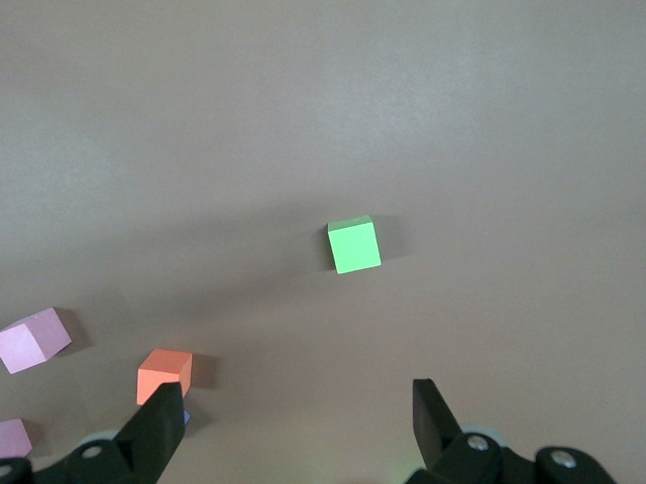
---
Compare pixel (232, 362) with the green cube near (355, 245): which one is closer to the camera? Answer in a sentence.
For pixel (232, 362) versus the green cube near (355, 245), closer to the camera is the green cube near (355, 245).

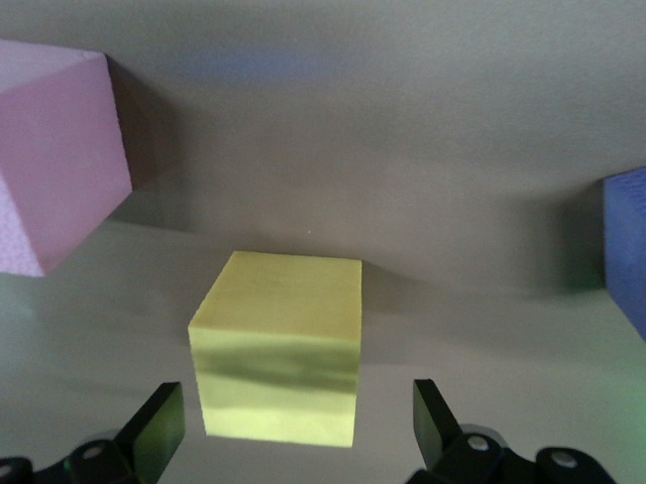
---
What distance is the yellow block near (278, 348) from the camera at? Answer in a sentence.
Seen from the camera, the yellow block near (278, 348) lies at a depth of 14 cm.

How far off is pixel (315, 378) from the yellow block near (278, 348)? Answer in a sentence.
The yellow block near (278, 348) and pixel (315, 378) sit about 2 cm from each other.

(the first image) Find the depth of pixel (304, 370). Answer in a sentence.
From where the picture was taken, pixel (304, 370) is about 62 cm away.

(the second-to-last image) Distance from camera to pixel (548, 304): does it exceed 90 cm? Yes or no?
No

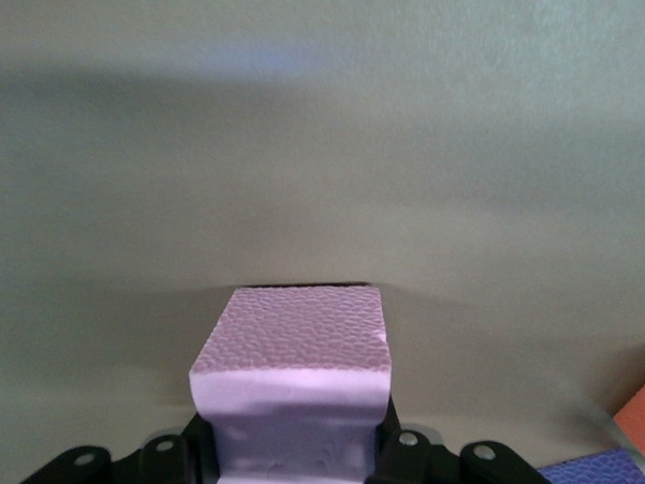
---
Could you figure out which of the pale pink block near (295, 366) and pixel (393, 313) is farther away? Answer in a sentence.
Checking the pale pink block near (295, 366) against pixel (393, 313), the farther from the camera turns out to be pixel (393, 313).

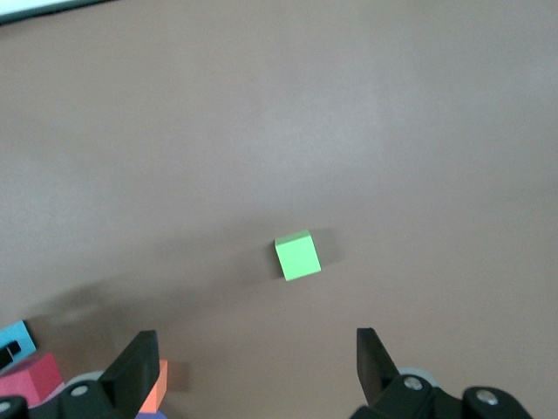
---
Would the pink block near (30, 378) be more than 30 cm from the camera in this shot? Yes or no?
Yes

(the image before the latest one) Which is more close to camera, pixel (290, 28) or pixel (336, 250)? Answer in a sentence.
Out of pixel (290, 28) and pixel (336, 250), closest to the camera is pixel (290, 28).

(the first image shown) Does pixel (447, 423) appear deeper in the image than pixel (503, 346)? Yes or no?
No

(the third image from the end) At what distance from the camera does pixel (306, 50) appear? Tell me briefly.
The distance from the camera to pixel (306, 50) is 14 cm.

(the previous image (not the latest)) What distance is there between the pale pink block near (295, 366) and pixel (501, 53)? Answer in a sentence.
The real-world distance between the pale pink block near (295, 366) and pixel (501, 53) is approximately 12 cm.

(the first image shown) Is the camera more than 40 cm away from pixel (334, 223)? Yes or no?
Yes

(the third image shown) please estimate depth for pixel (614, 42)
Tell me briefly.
Looking through the camera, pixel (614, 42) is about 14 cm away.

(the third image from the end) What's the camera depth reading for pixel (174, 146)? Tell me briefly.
Pixel (174, 146) lies at roughly 16 cm from the camera.

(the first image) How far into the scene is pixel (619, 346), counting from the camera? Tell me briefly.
The z-distance from the camera to pixel (619, 346) is 61 cm.

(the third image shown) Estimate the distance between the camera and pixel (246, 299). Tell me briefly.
Measured from the camera, pixel (246, 299) is 16 cm away.

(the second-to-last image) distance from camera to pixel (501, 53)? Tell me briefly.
Pixel (501, 53) has a depth from the camera of 14 cm.

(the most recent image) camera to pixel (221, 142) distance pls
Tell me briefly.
Pixel (221, 142) appears at a camera distance of 58 cm.

